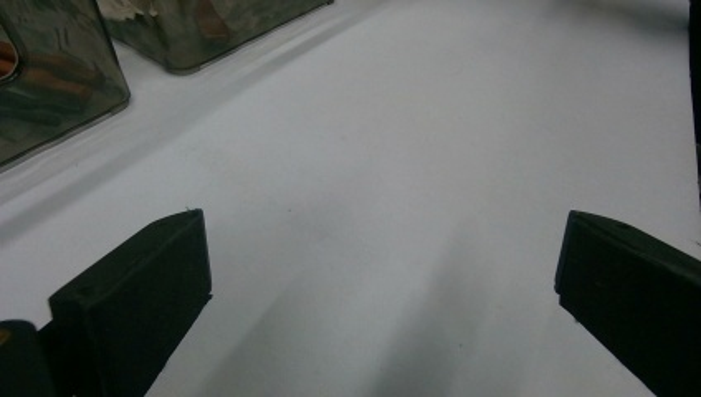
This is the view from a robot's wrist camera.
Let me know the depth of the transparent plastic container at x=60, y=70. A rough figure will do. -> 138 millimetres.
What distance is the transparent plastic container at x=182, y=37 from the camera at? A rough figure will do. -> 178 millimetres.
